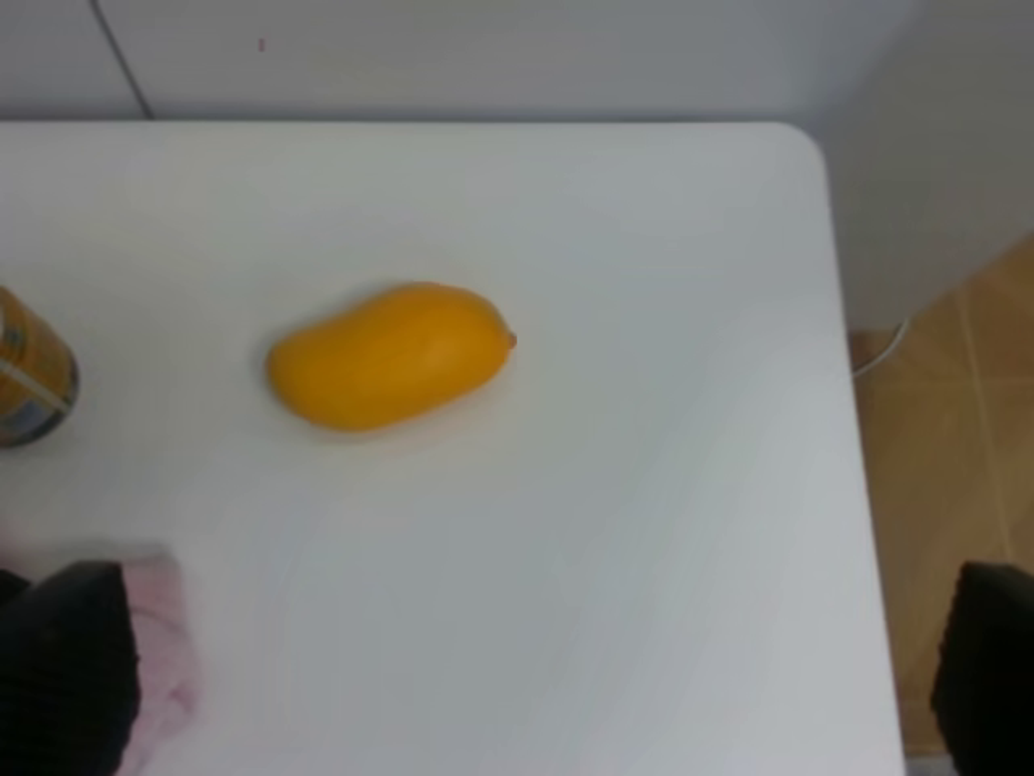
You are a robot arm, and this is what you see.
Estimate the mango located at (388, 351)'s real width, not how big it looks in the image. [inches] 2.5 inches
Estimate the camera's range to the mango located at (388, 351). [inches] 18.8 inches
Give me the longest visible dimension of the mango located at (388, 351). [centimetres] 11.5 centimetres
